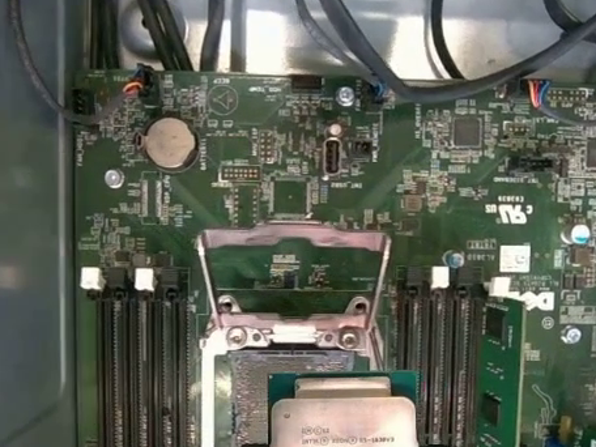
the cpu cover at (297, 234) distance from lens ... 163 millimeters.
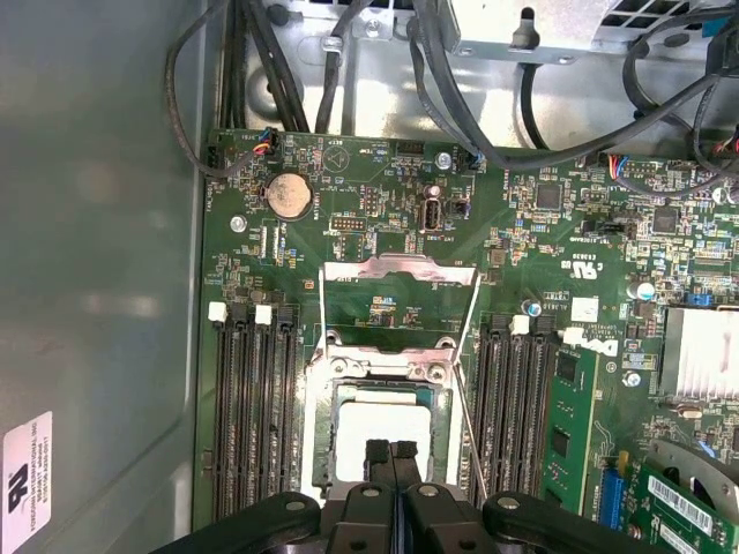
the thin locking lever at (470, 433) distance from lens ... 220 millimeters.
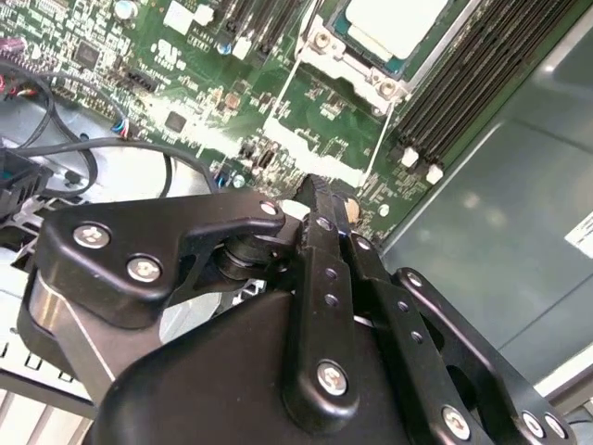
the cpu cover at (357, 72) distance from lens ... 207 millimeters.
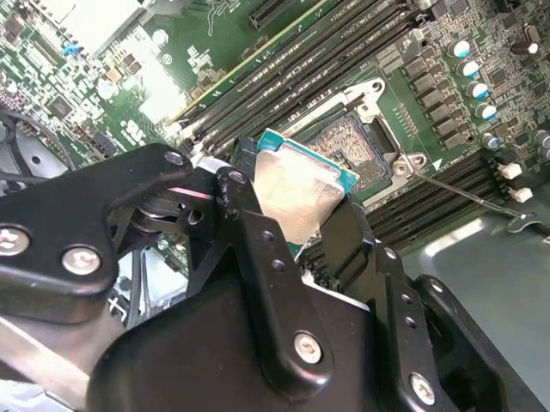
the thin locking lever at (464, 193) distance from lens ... 223 millimeters.
